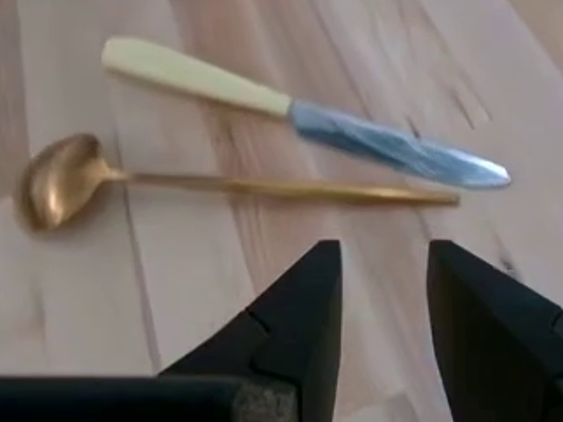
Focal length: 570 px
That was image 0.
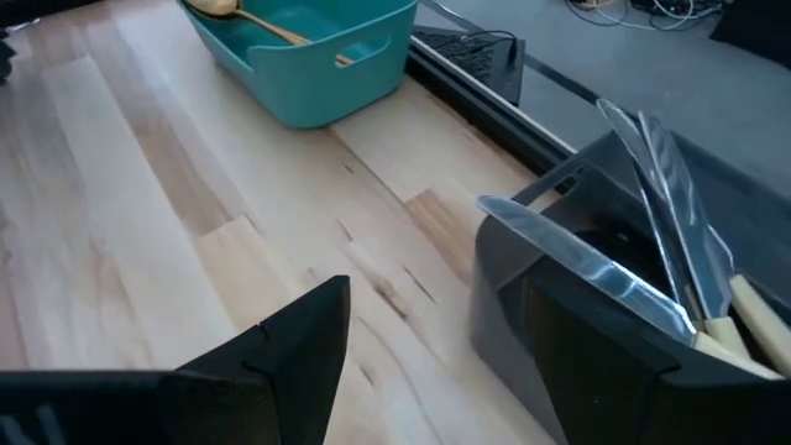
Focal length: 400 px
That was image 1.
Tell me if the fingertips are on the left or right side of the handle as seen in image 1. left
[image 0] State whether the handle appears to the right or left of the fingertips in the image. left
